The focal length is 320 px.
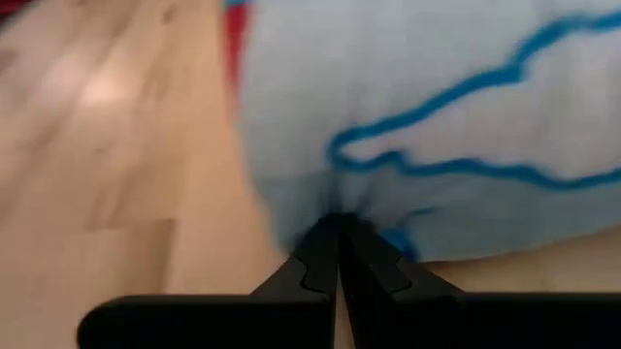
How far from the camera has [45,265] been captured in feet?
0.479

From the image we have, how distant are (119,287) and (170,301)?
0.429 feet

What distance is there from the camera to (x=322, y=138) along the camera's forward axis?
0.304 feet

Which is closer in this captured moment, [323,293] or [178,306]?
[178,306]

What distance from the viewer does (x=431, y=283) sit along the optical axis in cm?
6.1

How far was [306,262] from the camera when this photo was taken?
0.069 metres

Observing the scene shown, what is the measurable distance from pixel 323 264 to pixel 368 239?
0.74 inches

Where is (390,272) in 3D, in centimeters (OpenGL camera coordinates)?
(1.6, -2.0, -6.5)

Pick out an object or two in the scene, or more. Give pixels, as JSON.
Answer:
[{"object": "light-blue fabric", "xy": [335, 189]}]

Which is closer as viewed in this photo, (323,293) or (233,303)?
(233,303)

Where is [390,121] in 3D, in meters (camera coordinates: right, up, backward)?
(0.022, 0.016, -0.091)

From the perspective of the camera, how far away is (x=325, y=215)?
0.101 metres

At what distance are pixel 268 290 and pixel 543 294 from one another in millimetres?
42

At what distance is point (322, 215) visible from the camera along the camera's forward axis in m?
0.102

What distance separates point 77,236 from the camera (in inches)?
6.15

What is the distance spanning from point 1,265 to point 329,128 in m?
0.169

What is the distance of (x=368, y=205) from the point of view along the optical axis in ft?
0.337
